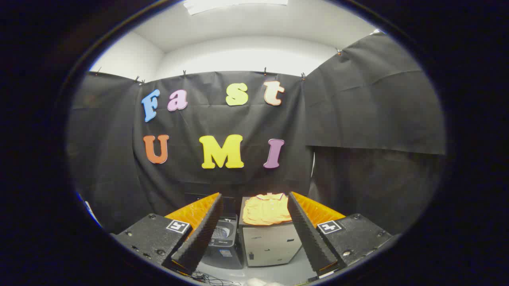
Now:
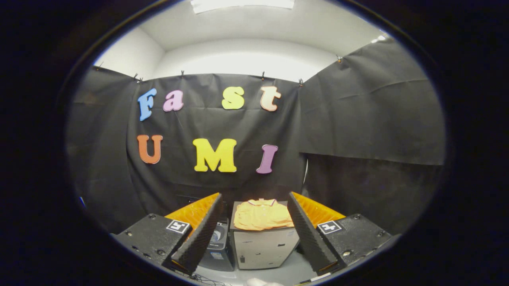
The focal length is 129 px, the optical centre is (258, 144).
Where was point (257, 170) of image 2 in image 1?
[264, 164]
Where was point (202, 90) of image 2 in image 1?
[205, 88]
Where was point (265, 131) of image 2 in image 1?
[270, 125]
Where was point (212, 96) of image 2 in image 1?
[216, 94]
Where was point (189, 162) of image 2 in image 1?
[196, 160]
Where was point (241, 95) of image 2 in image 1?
[245, 91]
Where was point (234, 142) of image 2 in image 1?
[240, 138]
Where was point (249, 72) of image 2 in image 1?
[251, 68]
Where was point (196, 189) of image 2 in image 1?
[204, 186]
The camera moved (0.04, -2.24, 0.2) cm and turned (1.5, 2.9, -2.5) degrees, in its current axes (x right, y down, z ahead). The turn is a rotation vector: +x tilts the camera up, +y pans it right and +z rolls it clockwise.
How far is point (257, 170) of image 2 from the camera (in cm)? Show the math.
Match in image 1: (264, 164)
Lens distortion: small
Corrected for the turn = (264, 164) rotated by (-1.5, -2.9, 2.5) degrees = (257, 168)
Disparity in y = 168 - 170 = -2 px, too small to triangulate
Estimated depth ~ 111.9 cm
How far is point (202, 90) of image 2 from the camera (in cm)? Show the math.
Match in image 1: (205, 88)
Lens distortion: too large to triangulate
Estimated depth ~ 100.8 cm
